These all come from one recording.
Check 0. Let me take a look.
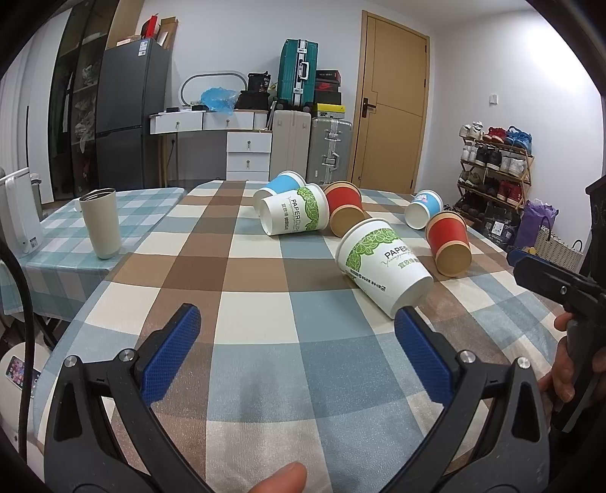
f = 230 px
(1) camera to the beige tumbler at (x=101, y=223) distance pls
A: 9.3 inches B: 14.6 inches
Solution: B: 14.6 inches
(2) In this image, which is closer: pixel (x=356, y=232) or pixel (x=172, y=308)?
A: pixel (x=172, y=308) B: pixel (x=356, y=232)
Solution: A: pixel (x=172, y=308)
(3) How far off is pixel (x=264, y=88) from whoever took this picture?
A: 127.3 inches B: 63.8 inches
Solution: B: 63.8 inches
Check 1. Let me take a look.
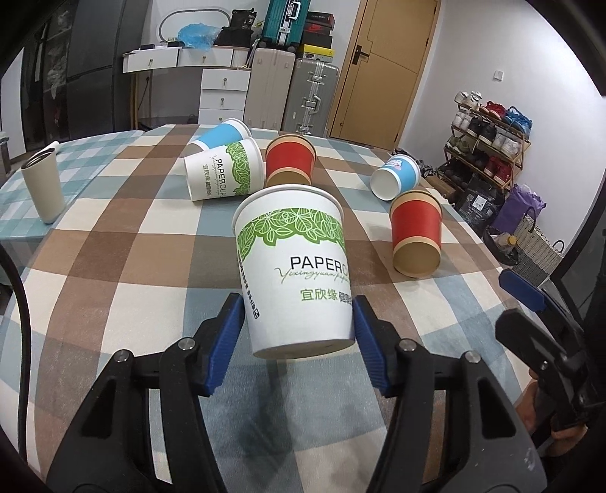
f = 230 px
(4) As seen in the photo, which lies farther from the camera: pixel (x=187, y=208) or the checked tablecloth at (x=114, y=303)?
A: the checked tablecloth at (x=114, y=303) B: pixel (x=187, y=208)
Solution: B: pixel (x=187, y=208)
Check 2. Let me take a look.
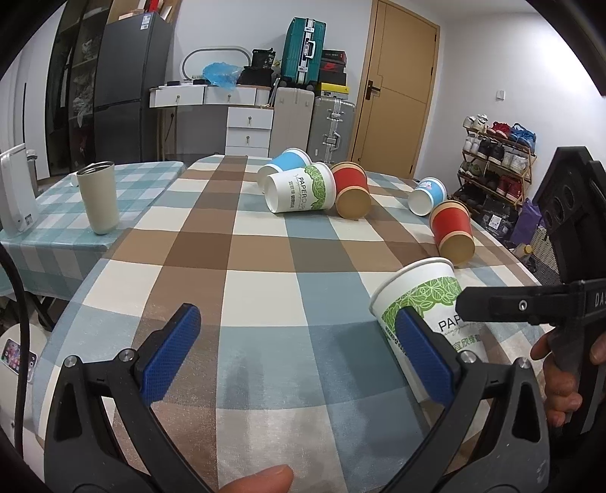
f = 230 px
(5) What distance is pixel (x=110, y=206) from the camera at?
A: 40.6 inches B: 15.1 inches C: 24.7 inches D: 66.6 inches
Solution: B: 15.1 inches
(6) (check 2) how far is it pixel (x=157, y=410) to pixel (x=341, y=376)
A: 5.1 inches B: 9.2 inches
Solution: A: 5.1 inches
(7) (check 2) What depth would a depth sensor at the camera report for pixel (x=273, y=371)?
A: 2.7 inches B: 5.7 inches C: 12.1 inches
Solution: B: 5.7 inches
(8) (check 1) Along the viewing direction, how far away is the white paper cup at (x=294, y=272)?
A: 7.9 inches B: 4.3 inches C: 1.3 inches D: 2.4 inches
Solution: B: 4.3 inches
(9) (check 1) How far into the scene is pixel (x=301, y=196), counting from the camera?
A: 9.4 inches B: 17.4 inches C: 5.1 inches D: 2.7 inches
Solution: C: 5.1 inches
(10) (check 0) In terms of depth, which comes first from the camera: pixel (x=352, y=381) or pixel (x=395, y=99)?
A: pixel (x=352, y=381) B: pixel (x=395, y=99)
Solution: A: pixel (x=352, y=381)
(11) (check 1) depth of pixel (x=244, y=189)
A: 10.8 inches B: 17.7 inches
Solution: A: 10.8 inches
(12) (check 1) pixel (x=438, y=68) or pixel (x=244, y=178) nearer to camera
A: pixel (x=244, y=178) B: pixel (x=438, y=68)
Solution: A: pixel (x=244, y=178)
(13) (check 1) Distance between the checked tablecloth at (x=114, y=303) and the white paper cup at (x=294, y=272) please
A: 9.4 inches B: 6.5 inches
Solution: B: 6.5 inches
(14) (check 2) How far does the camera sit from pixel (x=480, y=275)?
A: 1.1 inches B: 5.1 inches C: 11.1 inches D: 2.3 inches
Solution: C: 11.1 inches
